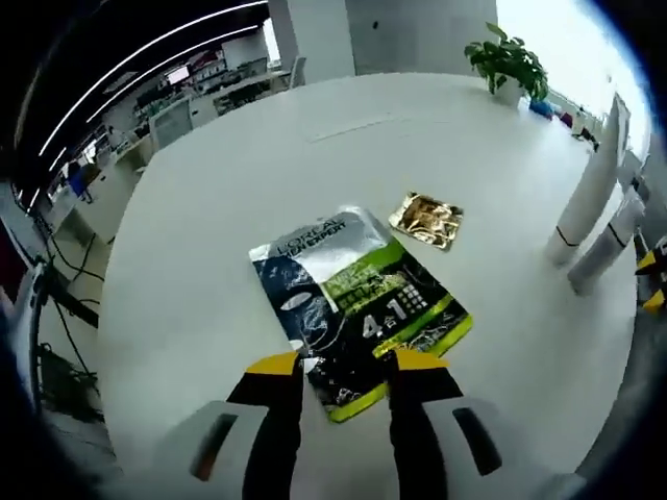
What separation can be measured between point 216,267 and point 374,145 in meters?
0.271

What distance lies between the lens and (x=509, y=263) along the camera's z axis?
0.525 feet

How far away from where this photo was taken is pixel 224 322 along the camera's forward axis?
161mm

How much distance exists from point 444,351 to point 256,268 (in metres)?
0.166

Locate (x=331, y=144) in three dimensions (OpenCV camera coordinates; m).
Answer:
(-0.009, -0.166, 0.320)

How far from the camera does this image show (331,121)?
38.7 cm

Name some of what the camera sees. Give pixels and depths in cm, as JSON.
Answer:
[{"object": "small gold sachet", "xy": [427, 220], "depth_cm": 19.9}, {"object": "flat face-mask packet", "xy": [360, 303], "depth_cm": 15.5}]

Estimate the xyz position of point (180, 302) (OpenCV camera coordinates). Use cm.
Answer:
(-15.7, 5.3, 17.6)

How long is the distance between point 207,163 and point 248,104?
0.499 meters

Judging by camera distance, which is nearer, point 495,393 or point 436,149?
point 495,393

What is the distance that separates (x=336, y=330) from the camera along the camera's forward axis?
0.478ft

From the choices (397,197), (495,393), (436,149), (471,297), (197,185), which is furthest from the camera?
(197,185)

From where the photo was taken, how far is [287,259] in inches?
7.39

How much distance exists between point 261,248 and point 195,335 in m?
0.105

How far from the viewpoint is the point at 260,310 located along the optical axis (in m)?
0.165

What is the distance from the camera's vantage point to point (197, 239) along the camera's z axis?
0.227m

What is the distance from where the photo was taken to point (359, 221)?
20.8 cm

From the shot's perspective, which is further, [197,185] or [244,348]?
[197,185]
